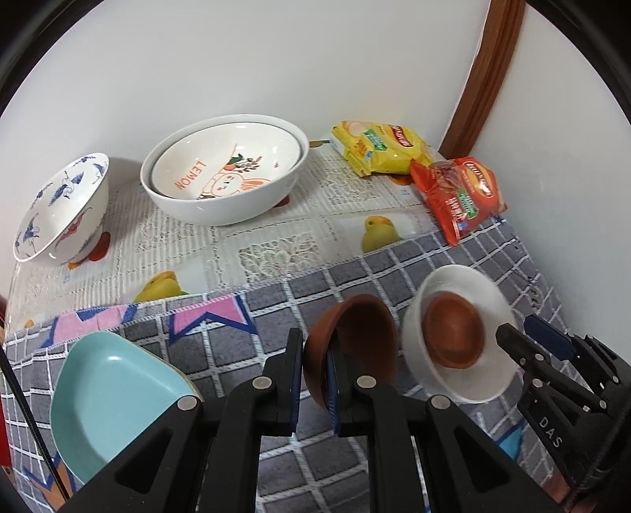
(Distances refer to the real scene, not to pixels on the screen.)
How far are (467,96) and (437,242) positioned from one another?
0.425m

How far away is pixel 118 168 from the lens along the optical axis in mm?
259

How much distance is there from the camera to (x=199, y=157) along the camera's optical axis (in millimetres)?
284

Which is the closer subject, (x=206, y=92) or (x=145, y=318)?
(x=145, y=318)

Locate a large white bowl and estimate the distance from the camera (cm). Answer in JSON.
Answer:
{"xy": [221, 205], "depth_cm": 19.5}

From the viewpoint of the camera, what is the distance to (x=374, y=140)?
300mm

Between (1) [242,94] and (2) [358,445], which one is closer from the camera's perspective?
(2) [358,445]

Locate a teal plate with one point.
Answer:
(111,387)

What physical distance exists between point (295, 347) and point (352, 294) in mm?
138

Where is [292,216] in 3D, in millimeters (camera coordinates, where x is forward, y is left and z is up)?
(274, 23, 68)

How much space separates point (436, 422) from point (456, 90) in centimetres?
62.7

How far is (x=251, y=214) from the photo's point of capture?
0.232 m

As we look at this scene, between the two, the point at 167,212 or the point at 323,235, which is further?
the point at 323,235

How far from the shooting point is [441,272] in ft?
0.617

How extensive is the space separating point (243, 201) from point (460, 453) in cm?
22.0

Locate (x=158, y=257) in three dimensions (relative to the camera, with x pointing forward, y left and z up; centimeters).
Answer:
(22.7, 16.8, 1.9)

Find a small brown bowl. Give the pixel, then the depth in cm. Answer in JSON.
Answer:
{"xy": [363, 339], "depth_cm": 14.2}

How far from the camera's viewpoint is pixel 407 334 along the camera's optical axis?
175mm

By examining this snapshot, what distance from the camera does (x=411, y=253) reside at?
0.264 meters

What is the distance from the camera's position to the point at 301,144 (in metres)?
0.257

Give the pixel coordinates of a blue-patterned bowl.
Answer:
(63,209)
